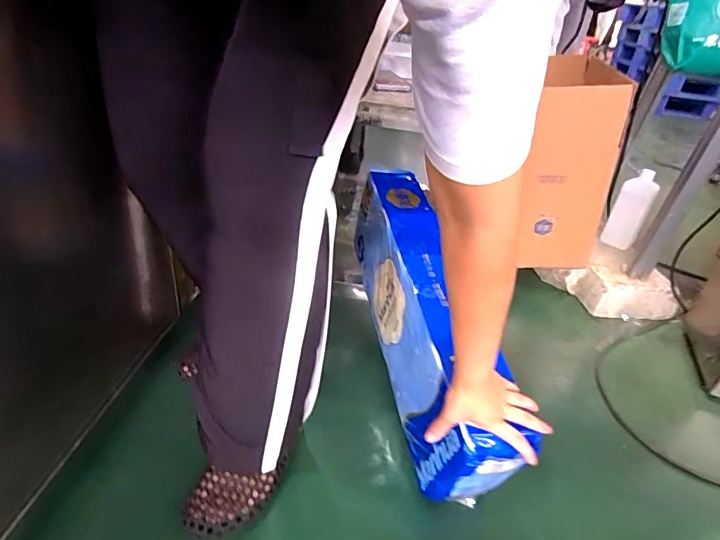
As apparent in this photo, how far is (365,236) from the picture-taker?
3.144ft

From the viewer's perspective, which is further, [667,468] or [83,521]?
[667,468]

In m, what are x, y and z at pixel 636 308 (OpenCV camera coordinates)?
(0.704, 0.098, 1.145)

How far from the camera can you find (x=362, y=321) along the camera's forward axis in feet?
3.486

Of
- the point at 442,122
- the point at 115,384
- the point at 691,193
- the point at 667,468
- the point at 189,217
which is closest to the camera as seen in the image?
the point at 442,122

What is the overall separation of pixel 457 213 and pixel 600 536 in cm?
70.2

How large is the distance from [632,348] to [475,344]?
0.852 m

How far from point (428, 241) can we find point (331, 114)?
45.2cm

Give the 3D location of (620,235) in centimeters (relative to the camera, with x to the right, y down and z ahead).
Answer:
(73.9, -9.8, 127.6)

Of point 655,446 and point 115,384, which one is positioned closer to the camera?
point 115,384

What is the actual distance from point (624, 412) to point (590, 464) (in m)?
0.153

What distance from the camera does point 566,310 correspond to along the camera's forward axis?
47.53 inches

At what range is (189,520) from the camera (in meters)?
0.605

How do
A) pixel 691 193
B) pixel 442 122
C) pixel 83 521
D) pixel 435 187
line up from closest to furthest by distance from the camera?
pixel 442 122, pixel 435 187, pixel 83 521, pixel 691 193

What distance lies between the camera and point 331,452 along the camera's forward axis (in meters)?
0.795

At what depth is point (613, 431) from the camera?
0.875m

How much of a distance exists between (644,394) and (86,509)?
106.2cm

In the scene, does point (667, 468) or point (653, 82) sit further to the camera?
point (653, 82)

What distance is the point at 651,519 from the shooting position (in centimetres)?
74.5

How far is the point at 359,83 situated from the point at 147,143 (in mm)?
262

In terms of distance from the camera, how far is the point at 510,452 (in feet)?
1.879

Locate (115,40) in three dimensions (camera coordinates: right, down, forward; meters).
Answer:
(-0.269, -0.253, 0.496)

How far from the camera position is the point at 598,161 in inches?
41.03
